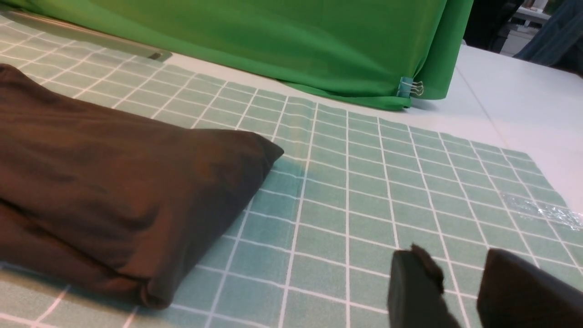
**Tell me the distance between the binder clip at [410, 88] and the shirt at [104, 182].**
51 cm.

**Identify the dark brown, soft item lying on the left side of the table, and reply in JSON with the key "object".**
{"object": "folded cloth or garment"}

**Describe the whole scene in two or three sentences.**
A piece of dark brown fabric lies folded on a green surface marked with a grid of white lines. A green cloth hangs behind it, held by a metal clip near its lower corner. The dark tips of a gripper are visible at the bottom right.

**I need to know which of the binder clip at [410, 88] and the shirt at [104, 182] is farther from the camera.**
The binder clip.

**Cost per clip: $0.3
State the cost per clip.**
$0.3 per clip

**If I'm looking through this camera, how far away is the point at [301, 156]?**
49 cm.

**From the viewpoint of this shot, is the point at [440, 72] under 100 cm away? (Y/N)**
Y.

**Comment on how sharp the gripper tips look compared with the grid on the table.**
The gripper tips look blurry, while the grid is clearer.

